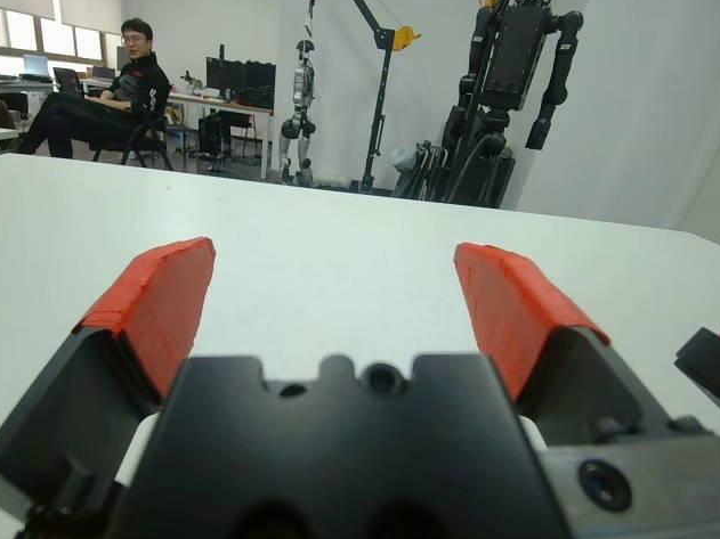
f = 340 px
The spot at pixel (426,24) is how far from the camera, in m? Roughly 2.82m.
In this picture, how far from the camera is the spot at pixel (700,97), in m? 2.43m from the camera.
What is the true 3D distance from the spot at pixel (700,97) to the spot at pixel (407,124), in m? About 2.02m apart.
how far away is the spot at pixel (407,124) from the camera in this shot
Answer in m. It's roughly 3.09m from the lens.
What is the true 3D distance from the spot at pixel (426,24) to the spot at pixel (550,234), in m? roughly 2.88m
